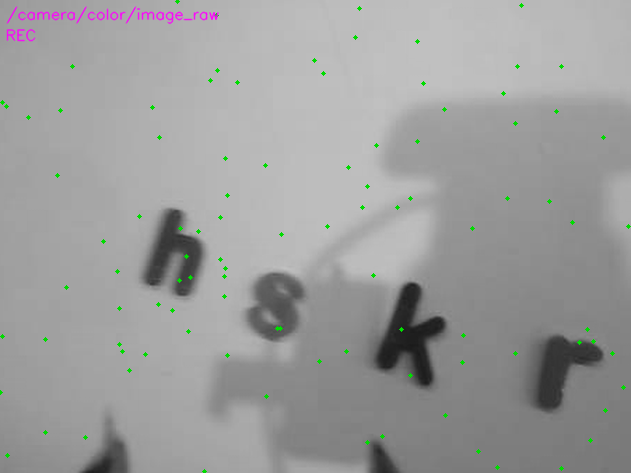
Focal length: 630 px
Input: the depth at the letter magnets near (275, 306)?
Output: 24.1 cm
